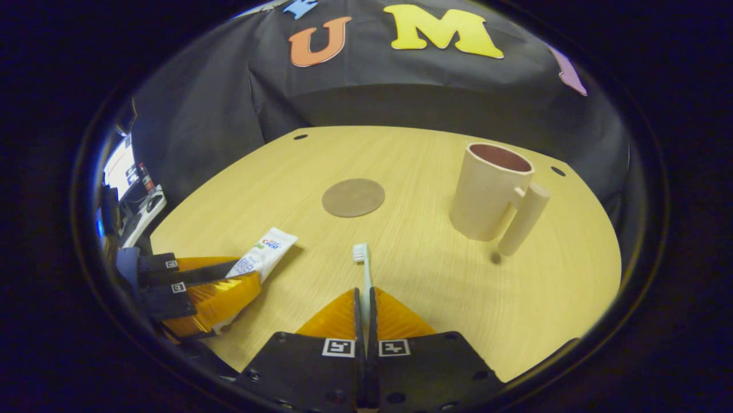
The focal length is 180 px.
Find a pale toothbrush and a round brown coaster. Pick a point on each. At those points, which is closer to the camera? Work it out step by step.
Pale toothbrush: pixel (366, 267), depth ≈ 16.4 cm
Round brown coaster: pixel (353, 197), depth ≈ 26.2 cm
Depths: 16.4 < 26.2
Closer: pale toothbrush
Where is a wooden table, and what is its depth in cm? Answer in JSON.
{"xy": [412, 269], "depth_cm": 16.3}
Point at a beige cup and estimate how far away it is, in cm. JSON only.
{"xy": [489, 192], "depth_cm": 13.8}
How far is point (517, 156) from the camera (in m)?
0.142
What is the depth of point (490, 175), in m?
0.129
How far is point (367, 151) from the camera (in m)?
0.403
